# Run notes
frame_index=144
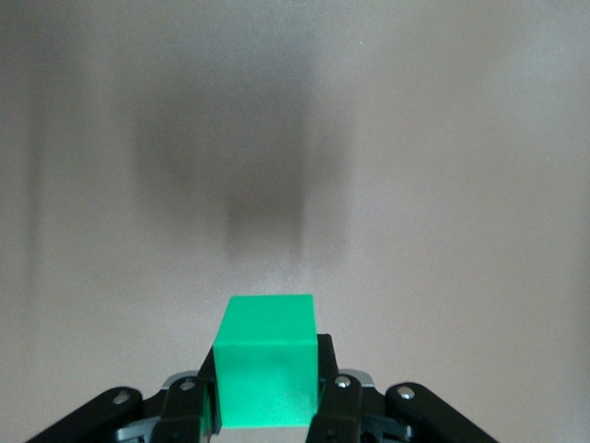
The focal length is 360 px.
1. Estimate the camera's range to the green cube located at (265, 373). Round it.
12 cm.
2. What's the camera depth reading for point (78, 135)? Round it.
23 cm.
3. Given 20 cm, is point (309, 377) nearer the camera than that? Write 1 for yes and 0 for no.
1
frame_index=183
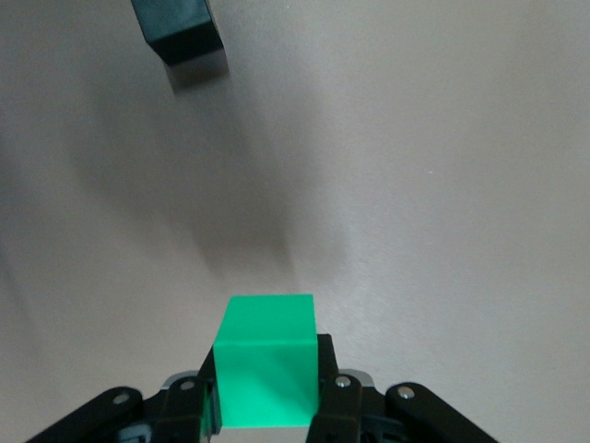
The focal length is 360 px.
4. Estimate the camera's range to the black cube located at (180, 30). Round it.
17 cm.
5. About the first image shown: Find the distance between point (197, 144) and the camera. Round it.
23 cm.
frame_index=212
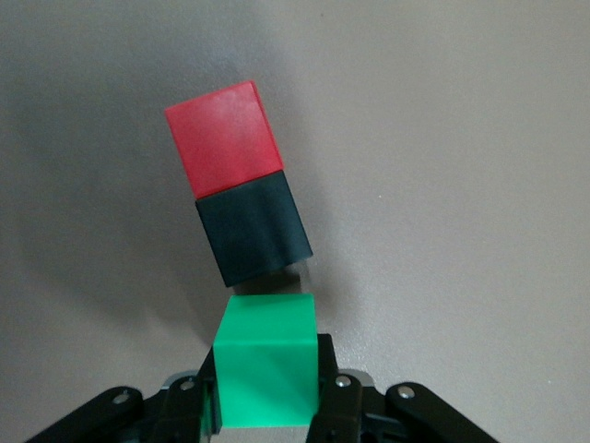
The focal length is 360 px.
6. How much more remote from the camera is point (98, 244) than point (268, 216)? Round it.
3 cm.
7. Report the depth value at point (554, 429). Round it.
18 cm.
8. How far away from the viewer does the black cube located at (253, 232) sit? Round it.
13 cm.
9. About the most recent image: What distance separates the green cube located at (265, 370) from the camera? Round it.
12 cm.
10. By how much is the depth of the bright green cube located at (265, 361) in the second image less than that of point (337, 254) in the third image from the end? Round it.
13 cm.
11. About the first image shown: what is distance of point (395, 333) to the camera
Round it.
26 cm.
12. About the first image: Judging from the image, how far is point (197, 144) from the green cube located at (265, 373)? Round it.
16 cm.
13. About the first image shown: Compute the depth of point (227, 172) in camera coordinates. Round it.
24 cm.
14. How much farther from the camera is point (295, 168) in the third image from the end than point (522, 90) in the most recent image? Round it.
7 cm.
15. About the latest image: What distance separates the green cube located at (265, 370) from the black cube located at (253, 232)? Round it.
5 cm.
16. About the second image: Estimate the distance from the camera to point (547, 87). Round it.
21 cm.
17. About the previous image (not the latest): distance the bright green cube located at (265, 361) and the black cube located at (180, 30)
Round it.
16 cm.
